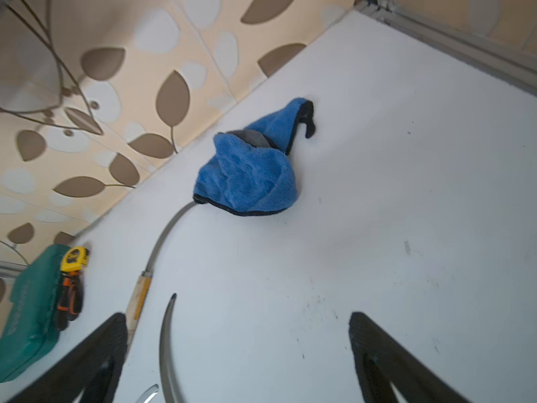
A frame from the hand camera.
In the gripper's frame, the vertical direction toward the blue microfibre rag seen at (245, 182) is down.
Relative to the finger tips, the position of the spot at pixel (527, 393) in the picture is lower.
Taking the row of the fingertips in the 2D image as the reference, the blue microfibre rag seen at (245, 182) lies above it.
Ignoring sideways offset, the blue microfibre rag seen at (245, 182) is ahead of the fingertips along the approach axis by 257 millimeters.
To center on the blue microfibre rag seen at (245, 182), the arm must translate right.
